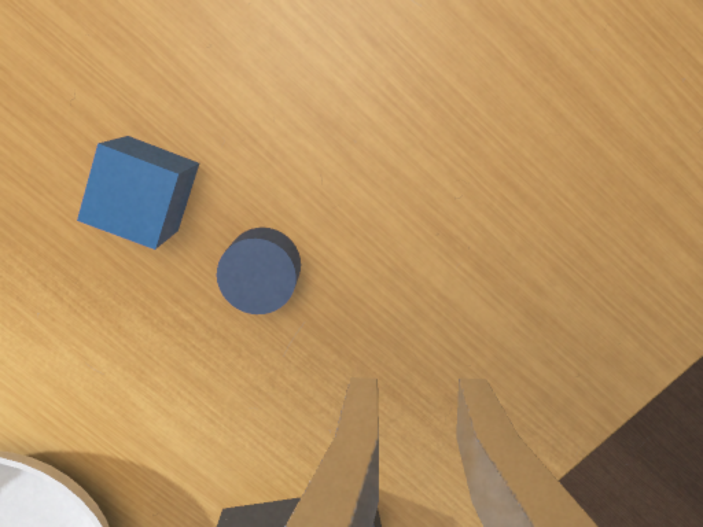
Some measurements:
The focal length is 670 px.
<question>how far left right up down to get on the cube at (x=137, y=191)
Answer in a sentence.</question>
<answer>Move the gripper 10.2 cm to the left and 2.3 cm up.</answer>
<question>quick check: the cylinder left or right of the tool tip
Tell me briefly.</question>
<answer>Left.</answer>
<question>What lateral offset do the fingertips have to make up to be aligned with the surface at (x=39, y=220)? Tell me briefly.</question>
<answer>From here, 16.0 cm to the left.</answer>
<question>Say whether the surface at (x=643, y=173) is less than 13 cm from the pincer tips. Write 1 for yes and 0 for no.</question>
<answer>0</answer>
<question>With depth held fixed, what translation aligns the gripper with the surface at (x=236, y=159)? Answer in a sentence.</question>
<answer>Shift 6.9 cm to the left and 3.2 cm up.</answer>
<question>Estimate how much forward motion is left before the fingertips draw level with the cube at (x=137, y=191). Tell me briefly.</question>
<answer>Around 13.2 cm forward.</answer>
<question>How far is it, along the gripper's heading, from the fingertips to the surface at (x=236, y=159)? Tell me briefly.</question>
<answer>Approx. 16.5 cm.</answer>
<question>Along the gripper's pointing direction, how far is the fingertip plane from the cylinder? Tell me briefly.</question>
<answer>14.4 cm along the approach axis.</answer>
